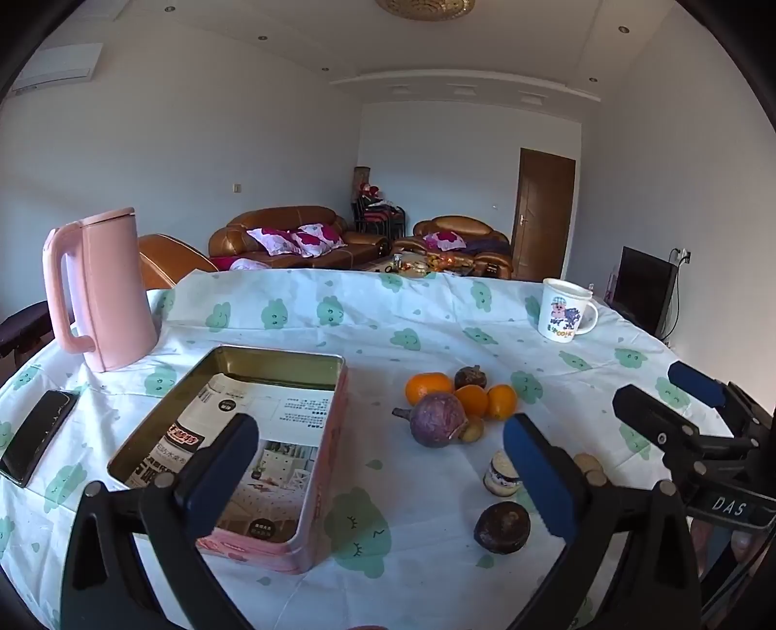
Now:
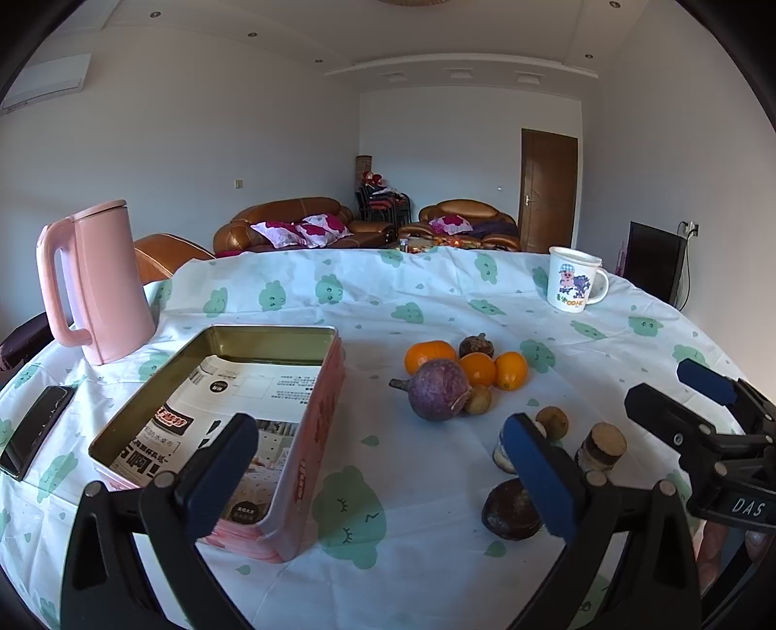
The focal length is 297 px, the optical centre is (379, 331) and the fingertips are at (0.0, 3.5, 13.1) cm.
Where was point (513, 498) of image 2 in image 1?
[502, 518]
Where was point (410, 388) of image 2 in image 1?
[412, 418]
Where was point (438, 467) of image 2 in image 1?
[435, 490]
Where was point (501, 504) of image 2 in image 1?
[491, 524]
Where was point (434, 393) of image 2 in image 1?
[435, 425]
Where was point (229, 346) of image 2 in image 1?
[236, 365]
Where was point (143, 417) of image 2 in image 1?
[156, 434]
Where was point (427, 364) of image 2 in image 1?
[428, 397]
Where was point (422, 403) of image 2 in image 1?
[422, 433]
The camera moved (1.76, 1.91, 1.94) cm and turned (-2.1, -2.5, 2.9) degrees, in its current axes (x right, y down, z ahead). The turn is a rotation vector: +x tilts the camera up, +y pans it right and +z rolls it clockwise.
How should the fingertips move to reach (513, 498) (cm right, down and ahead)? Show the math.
Same point in image 1: (502, 518)
Lens distortion: too large to triangulate
Estimated depth ≈ 13.0 cm
Right of the camera ≈ 7.3 cm
Down from the camera ≈ 9.0 cm
Offset = (right, down, depth) − fingertips = (7.3, 9.0, 13.0) − (0.0, 3.5, 13.1) = (7.3, 5.5, -0.1) cm
Between the fingers? no
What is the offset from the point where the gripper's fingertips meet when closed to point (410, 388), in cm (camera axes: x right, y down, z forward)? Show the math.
Same point in image 1: (412, 418)
Lens distortion: small
With the camera's turn undone = (412, 418) rotated by (2.1, 2.5, -2.9) degrees = (429, 405)
Shift in x = 429 − 410 = 19 px
Pixels from centre = 429 − 379 = 50 px
Depth = (focal length × move right − pixels from centre × move ahead) ÷ shift = (297 × 1.76 − 50 × 1.94) ÷ 19 = (522.72 − 97) ÷ 19 = 425.72 ÷ 19 = 22.4 cm
Right of the camera = (x − centre x) × depth ÷ focal length = (410 − 379) × 22.4 ÷ 297 = 2.3 cm
Down from the camera = (y − centre y) × depth ÷ focal length = (388 − 331) × 22.4 ÷ 297 = 4.3 cm
Offset = (right, down, depth) − fingertips = (2.3, 4.3, 22.4) − (0.0, 3.5, 13.1) = (2.3, 0.8, 9.3) cm
Between the fingers? no
